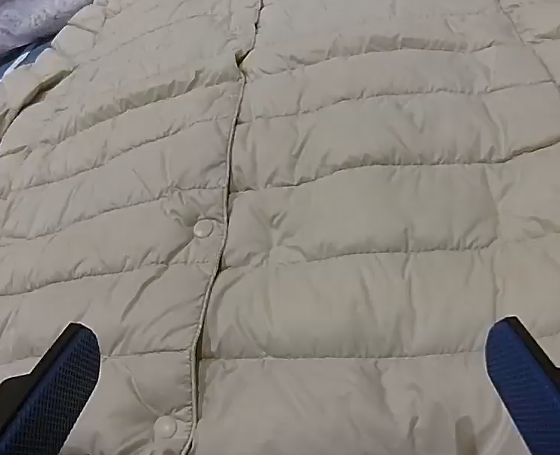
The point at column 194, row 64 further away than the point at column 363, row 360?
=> yes
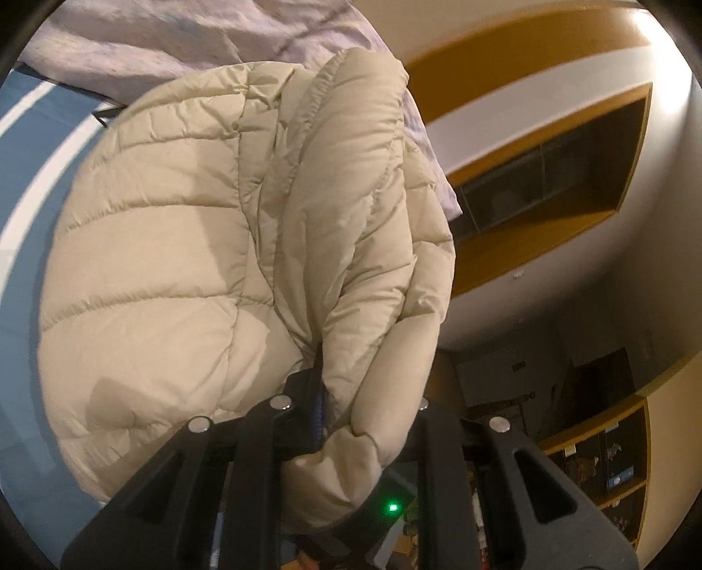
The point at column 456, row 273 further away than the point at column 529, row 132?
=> yes
